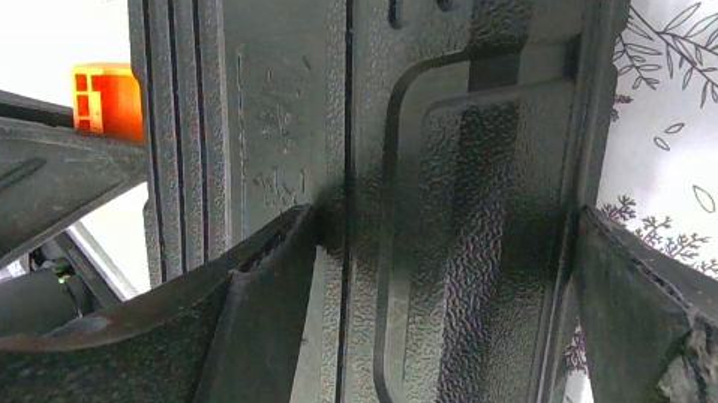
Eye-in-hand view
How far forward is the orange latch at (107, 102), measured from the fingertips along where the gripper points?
About 61 millimeters
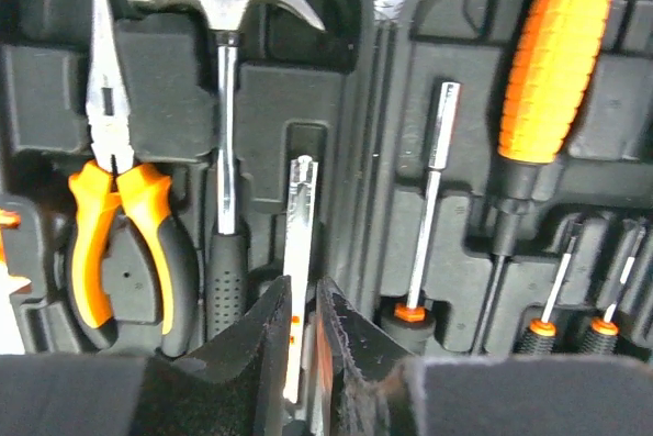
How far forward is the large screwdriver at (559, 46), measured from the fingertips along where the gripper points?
About 63 millimeters
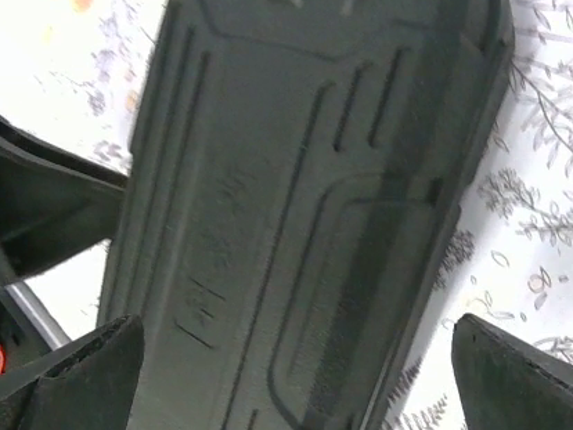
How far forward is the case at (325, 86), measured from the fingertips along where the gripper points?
About 83 millimeters
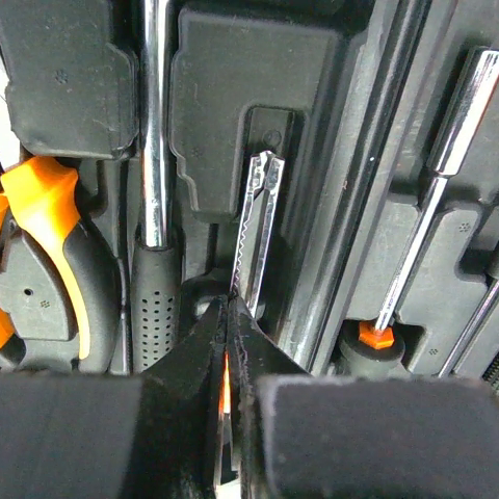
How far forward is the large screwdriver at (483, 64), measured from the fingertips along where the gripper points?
About 21 millimeters
